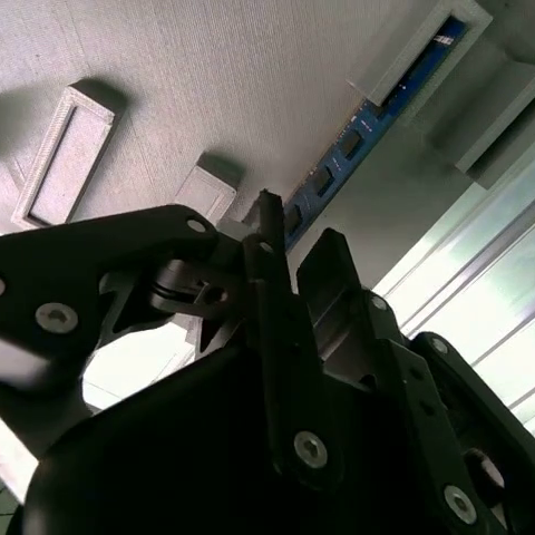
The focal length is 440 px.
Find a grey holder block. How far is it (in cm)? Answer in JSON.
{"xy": [525, 97], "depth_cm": 12.5}
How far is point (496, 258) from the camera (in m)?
0.186
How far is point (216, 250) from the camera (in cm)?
11.5
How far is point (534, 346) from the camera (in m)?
0.209
